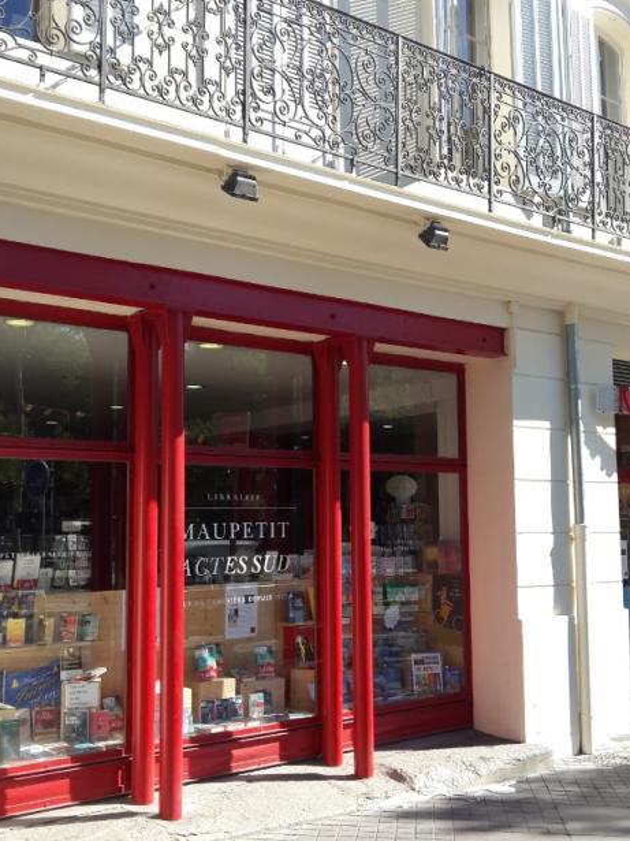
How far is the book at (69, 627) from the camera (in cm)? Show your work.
Edges: (68, 612), (68, 642)
True size ≈ 20.3 cm
Size in the image = 642 − 612 = 30 px
Focal length ≈ 1000 px
Depth = focal length × true size / size in the image = 1000 × 20.3 / 30 = 676.7 cm
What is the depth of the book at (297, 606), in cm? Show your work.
Edges: (297, 591), (297, 623)
True size ≈ 25.3 cm
Size in the image = 623 − 591 = 32 px
Depth = focal length × true size / size in the image = 1000 × 25.3 / 32 = 790.6 cm
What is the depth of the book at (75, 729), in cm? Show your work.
Edges: (75, 708), (75, 746)
True size ≈ 25.3 cm
Size in the image = 746 − 708 = 38 px
Depth = focal length × true size / size in the image = 1000 × 25.3 / 38 = 665.8 cm
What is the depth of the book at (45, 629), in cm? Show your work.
Edges: (47, 615), (43, 645)
True size ≈ 20.2 cm
Size in the image = √((47 − 43)² + (645 − 615)²) = 30 px
Depth = focal length × true size / size in the image = 1000 × 20.2 / 30 = 673.3 cm
